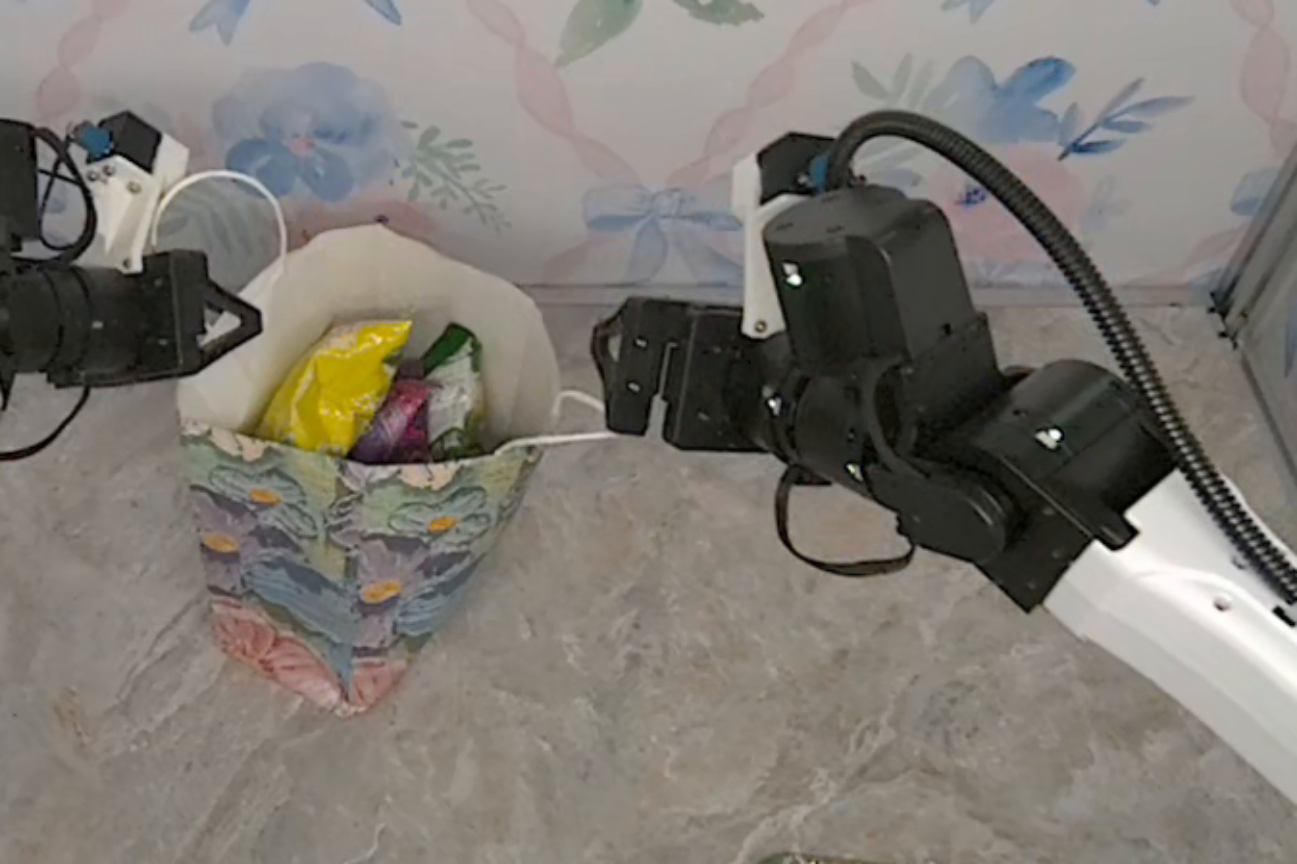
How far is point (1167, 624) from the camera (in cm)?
48.8
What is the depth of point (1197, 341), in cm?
122.5
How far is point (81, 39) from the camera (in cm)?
107.9
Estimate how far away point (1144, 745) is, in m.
0.969
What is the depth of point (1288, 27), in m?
1.069
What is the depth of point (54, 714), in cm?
98.3
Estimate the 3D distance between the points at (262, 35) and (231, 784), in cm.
54.6
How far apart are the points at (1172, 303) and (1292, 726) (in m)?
0.888
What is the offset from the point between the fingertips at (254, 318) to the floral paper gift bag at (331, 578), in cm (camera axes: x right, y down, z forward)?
4.7, 15.8, 0.1
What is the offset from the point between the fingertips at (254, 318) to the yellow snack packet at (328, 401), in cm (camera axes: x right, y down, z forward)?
4.6, 5.1, -1.3
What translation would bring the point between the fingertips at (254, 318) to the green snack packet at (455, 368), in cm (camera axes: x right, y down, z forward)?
12.1, 2.7, 6.7
